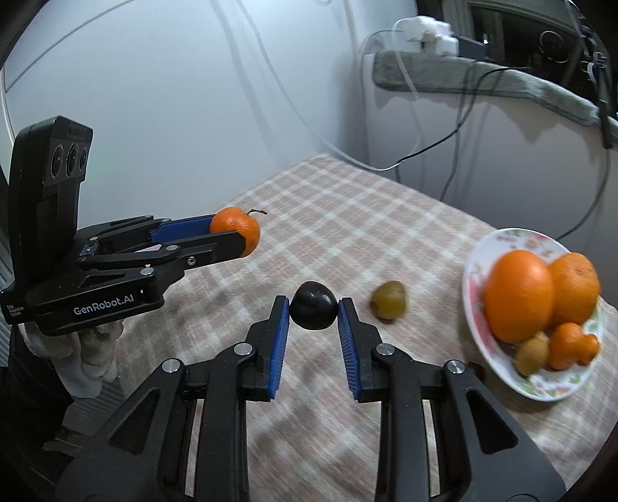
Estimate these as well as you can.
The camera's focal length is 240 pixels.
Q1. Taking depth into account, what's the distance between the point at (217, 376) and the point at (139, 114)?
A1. 33.5 cm

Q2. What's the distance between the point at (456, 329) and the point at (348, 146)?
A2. 44.9 cm

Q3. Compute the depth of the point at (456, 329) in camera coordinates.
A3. 16.4 cm

